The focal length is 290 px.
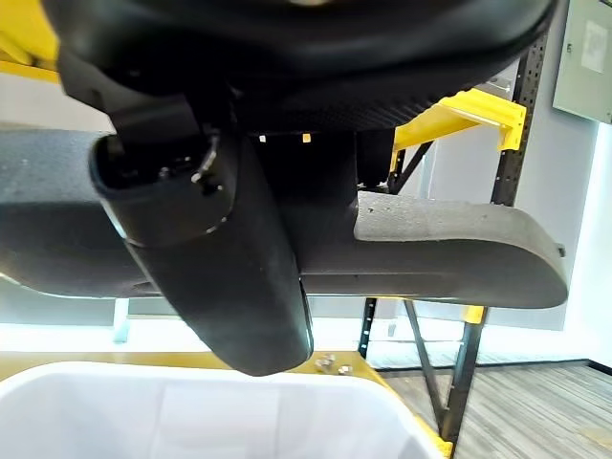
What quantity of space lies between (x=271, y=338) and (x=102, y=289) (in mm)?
66

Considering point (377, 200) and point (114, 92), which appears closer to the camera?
point (114, 92)

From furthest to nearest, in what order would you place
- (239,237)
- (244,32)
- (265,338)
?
(265,338)
(239,237)
(244,32)

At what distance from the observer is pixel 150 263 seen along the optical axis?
0.220ft

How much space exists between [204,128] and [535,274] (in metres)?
0.125

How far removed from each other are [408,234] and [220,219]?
6.0 cm

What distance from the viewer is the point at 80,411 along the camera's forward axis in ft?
0.868

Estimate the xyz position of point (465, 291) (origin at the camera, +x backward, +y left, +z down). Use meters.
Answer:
(-0.114, -0.063, 0.020)

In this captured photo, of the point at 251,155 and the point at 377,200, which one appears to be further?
the point at 377,200

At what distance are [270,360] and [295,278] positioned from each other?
33 mm

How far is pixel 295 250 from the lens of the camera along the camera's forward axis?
9.7 centimetres

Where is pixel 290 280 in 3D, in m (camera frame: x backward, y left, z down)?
(-0.084, 0.005, 0.012)

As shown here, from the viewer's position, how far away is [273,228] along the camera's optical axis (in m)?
0.076

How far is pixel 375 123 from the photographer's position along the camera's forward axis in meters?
0.067

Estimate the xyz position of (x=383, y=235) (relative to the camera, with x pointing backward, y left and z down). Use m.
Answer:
(-0.094, -0.025, -0.001)

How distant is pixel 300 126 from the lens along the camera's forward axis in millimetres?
65

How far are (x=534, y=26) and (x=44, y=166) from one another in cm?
12.8

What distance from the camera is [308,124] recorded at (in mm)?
64

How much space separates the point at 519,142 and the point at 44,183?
0.800 m

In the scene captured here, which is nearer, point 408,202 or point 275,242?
point 275,242

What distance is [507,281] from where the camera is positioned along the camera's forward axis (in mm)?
114

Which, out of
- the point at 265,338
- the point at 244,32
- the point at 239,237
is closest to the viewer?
the point at 244,32

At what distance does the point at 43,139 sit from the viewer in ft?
0.315
